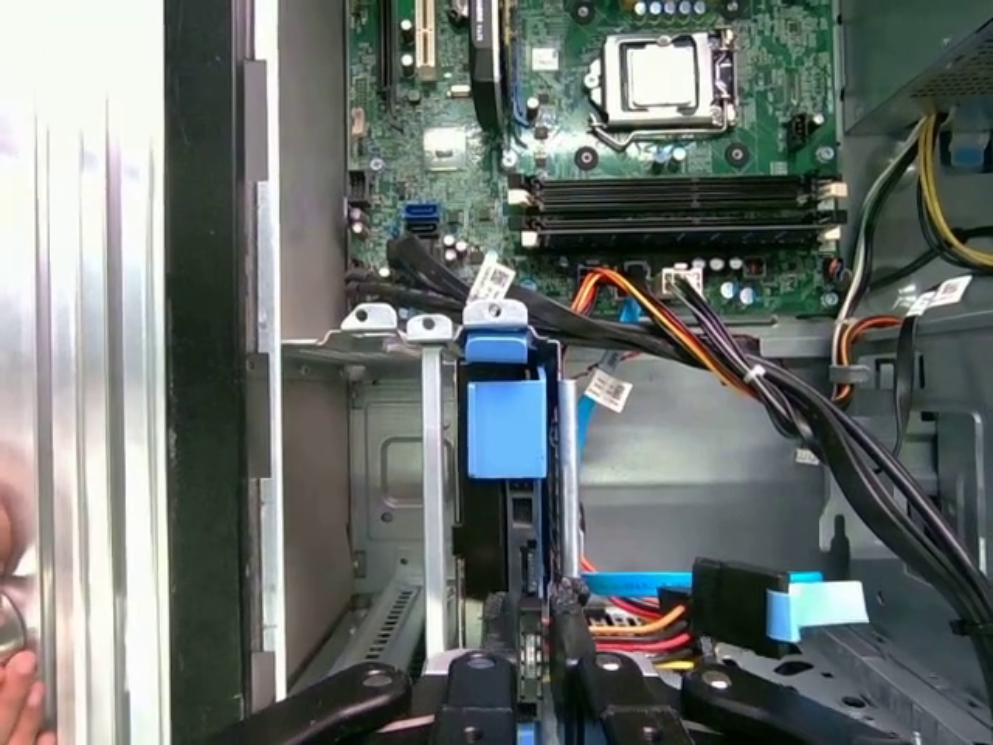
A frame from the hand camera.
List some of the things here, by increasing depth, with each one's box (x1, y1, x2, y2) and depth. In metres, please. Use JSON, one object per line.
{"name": "black connector with blue tab", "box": [689, 559, 869, 658], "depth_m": 0.105}
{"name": "black cable bundle", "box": [349, 236, 993, 709], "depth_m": 0.204}
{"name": "green motherboard", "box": [349, 0, 839, 317], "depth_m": 0.308}

